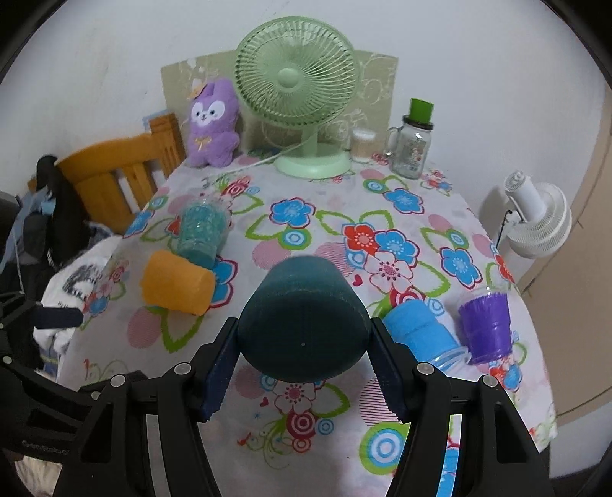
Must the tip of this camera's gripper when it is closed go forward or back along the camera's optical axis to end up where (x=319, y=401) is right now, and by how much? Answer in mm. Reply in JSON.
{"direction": "forward", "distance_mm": 68}

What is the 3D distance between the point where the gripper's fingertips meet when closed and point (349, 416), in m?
0.132

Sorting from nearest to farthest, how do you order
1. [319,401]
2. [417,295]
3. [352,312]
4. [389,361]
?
[389,361] < [352,312] < [319,401] < [417,295]

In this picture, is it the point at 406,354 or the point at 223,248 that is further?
the point at 223,248

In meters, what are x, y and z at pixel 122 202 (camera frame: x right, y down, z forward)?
(-0.669, -0.218, 0.660)

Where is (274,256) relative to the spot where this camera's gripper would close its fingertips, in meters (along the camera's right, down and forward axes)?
(-0.042, -0.043, 0.189)

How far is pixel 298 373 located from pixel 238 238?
0.904 feet

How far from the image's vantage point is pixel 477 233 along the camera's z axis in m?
0.370

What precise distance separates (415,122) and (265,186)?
0.348 meters

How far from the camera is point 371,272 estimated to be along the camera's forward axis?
0.303 meters

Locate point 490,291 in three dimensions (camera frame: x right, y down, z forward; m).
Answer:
(0.288, 0.047, 0.278)

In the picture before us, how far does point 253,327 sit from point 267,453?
0.161 meters

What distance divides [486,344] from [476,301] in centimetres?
5.1

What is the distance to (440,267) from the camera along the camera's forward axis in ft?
1.018

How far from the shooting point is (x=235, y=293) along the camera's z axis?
28.0 cm

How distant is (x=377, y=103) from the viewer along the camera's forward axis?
1.568 ft

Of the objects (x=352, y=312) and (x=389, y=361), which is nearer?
(x=389, y=361)

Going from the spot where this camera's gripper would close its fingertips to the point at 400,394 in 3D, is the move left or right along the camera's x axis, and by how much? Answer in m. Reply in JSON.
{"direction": "right", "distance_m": 0.030}

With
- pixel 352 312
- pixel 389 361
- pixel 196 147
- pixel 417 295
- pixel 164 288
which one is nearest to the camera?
pixel 389 361

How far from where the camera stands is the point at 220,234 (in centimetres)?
30.6

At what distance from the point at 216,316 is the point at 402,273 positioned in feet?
0.810

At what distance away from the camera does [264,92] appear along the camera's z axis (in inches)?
12.33

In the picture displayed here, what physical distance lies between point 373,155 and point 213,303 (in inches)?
21.18

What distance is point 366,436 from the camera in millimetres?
171

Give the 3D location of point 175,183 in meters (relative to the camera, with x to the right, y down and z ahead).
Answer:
(-0.302, -0.183, 0.471)

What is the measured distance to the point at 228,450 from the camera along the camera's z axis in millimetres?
159

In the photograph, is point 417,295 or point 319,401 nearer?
point 319,401
